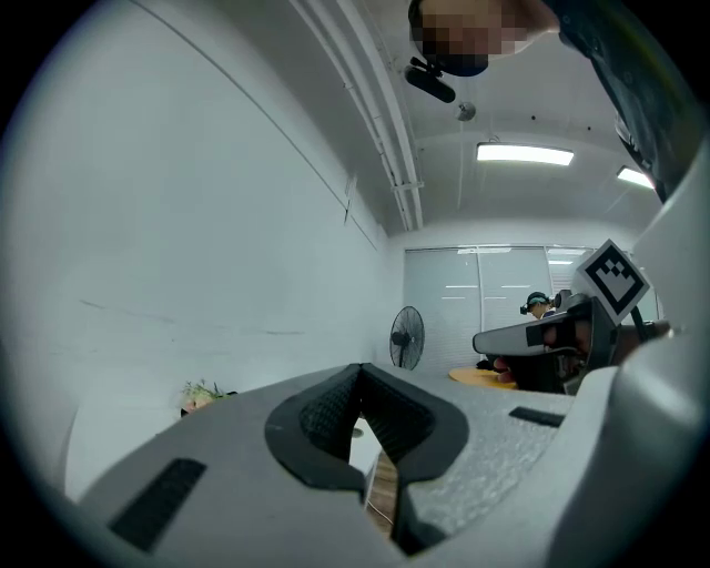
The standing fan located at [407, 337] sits 1.99m from the camera.
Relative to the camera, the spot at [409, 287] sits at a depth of 2.58m.
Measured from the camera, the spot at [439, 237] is 2.61m away.
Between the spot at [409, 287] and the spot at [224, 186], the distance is 2.52m.
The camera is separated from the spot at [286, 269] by 0.91m.
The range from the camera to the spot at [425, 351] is 2.19m.
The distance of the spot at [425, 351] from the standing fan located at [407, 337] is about 0.49m.
